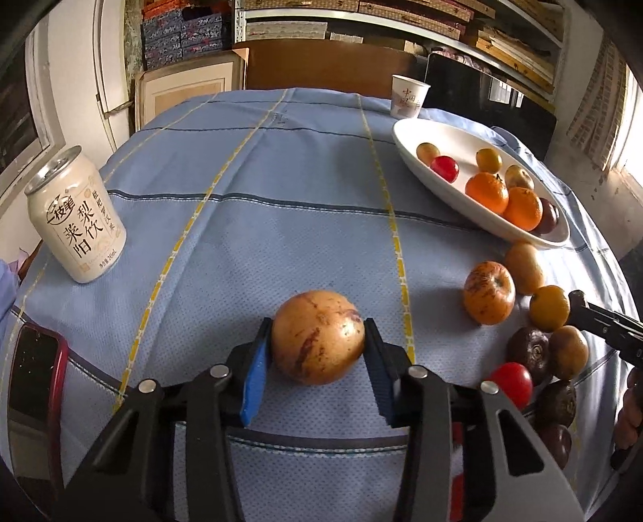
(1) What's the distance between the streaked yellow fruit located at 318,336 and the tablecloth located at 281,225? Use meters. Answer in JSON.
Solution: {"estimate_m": 0.105}
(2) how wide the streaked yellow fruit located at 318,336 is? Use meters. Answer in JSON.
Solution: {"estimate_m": 0.041}
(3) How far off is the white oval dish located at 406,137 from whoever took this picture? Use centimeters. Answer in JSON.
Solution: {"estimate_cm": 25.3}
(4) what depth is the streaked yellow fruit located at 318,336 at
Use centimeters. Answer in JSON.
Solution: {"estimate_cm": 9.6}
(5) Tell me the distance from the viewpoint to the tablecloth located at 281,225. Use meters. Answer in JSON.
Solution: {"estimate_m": 0.180}
